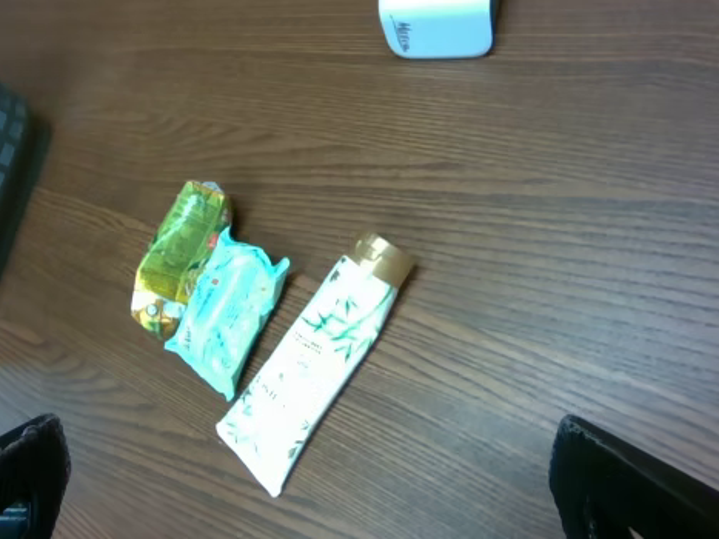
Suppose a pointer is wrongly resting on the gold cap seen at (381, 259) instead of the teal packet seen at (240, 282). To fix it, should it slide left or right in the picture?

left

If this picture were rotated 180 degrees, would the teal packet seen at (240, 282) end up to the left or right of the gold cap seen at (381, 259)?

right

